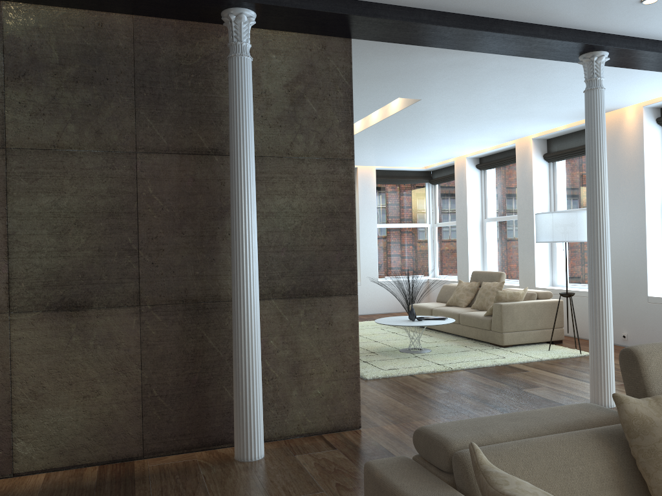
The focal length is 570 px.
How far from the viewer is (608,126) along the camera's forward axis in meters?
7.53

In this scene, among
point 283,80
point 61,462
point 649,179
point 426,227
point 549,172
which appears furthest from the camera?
point 426,227

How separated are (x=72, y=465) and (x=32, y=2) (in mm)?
2874

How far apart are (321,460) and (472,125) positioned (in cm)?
557

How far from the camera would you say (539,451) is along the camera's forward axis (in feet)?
6.10

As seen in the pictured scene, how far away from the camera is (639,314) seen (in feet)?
23.4

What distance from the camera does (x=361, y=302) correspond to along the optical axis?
1160 centimetres

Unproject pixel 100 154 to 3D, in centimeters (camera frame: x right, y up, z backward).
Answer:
(-148, 60, -367)

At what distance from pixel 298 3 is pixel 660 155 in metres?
5.51

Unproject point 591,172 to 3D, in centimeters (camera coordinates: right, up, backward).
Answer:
(213, 62, -470)

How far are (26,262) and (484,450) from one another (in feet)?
9.71

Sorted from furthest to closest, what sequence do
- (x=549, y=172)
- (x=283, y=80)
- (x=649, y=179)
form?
(x=549, y=172), (x=649, y=179), (x=283, y=80)

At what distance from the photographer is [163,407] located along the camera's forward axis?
3785 mm

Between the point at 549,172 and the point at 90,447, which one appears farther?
the point at 549,172

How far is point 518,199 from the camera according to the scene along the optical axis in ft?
30.4

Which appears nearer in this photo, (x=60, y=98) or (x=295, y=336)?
(x=60, y=98)

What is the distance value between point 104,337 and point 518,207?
729 cm

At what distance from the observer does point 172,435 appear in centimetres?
380

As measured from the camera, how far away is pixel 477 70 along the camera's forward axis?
539cm

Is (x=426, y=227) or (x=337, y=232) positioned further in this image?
(x=426, y=227)

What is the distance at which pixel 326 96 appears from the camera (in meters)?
4.20

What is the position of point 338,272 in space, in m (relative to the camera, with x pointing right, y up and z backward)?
(0.05, -0.18, -4.21)

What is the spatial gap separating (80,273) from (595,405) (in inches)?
118
